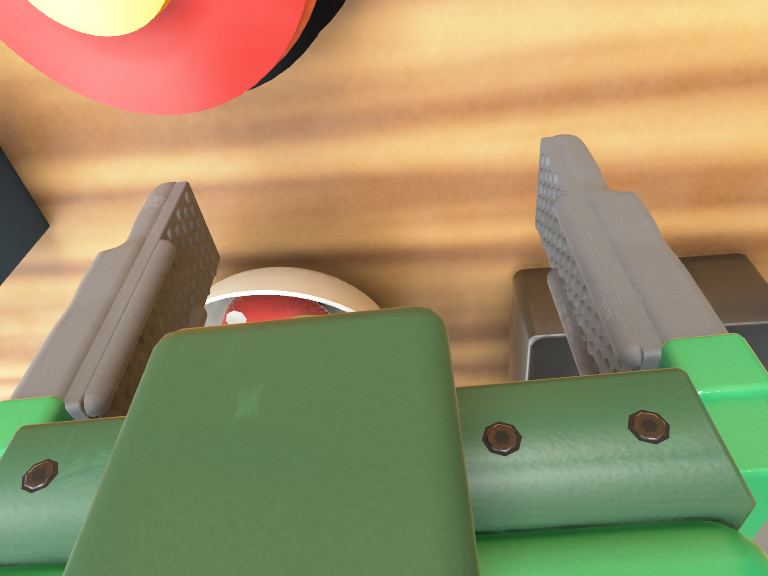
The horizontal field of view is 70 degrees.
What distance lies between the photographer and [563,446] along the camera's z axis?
6.6cm

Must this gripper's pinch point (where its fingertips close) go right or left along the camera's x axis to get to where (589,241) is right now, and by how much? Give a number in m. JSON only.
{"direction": "right", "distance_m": 0.046}

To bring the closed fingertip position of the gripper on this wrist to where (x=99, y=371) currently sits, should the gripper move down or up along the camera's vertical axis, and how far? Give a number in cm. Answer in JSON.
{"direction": "down", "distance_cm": 4.0}

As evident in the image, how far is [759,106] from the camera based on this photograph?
252 mm

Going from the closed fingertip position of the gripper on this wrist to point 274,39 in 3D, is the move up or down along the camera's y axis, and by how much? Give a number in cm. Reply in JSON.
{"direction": "up", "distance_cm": 4.2}

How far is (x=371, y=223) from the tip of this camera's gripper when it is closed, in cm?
14.4

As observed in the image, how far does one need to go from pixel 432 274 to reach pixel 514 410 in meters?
0.253

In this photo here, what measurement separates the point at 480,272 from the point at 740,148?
0.141 metres

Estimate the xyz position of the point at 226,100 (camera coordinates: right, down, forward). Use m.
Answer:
(-0.046, -0.054, 0.159)

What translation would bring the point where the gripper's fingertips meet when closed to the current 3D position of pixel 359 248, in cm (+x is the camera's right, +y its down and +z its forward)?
(-0.9, 0.2, 15.5)

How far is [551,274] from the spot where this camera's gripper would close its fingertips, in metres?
0.055

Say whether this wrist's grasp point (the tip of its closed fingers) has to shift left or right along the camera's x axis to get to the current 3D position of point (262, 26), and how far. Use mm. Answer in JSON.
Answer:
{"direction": "left", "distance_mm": 27}

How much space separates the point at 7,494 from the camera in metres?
0.072

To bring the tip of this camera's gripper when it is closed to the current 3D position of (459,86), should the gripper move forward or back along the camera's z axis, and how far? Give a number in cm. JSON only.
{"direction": "forward", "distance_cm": 9.3}

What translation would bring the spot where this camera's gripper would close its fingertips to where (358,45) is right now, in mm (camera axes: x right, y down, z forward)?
(-6, -81, 82)

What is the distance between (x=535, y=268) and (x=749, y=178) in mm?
113

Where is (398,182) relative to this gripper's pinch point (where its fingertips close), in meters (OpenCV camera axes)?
(0.012, -0.030, 0.126)

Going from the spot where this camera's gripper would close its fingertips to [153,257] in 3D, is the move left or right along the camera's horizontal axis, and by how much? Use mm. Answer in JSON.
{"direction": "left", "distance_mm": 48}

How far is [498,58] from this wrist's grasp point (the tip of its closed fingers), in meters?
0.126

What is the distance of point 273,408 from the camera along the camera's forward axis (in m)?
0.049
